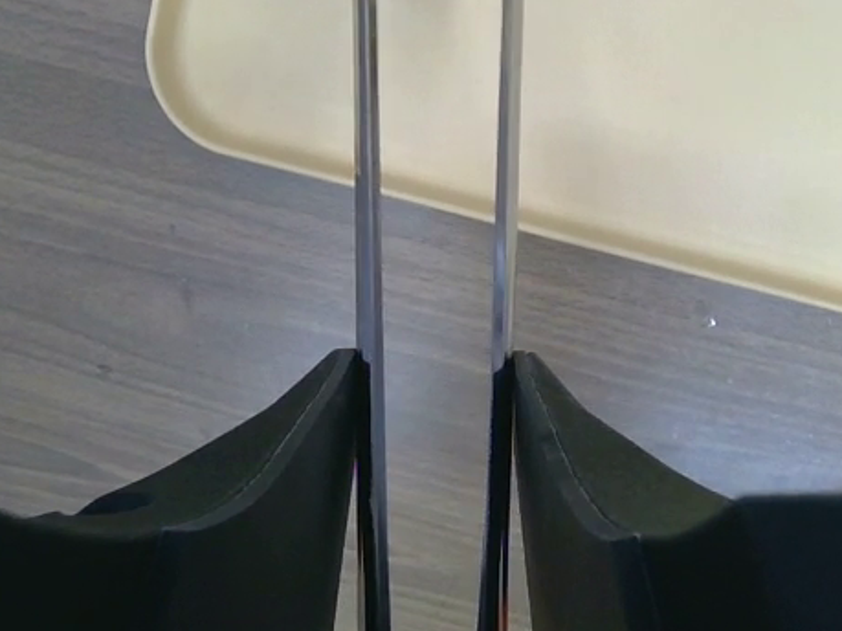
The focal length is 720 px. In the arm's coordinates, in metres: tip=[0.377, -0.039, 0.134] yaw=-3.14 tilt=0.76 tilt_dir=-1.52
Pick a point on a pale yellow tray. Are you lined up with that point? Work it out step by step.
Pale yellow tray: pixel (760, 19)
Going straight down, the gripper lands at: (464, 293)
Gap right in the picture ≈ 0.101 m
Gap up in the picture ≈ 0.096 m
Picture right, in the arm's axes = (cos(yaw), sin(yaw)) = (cos(-3.14), sin(-3.14)) = (-1.000, -0.002)
Picture up, in the arm's axes = (-sin(yaw), cos(yaw)) = (0.002, -1.000)
Move = gap right × picture right + gap up × picture up = 0.101 × (-1.000, -0.002) + 0.096 × (0.002, -1.000) = (-0.101, -0.096) m
Goal = tip + move = (0.377, -0.039) + (-0.101, -0.096) = (0.276, -0.135) m
Distance to move = √((-0.101)² + (-0.096)²) = 0.139 m
Lined up (within 0.02 m)? 0.139 ≥ 0.02, so no
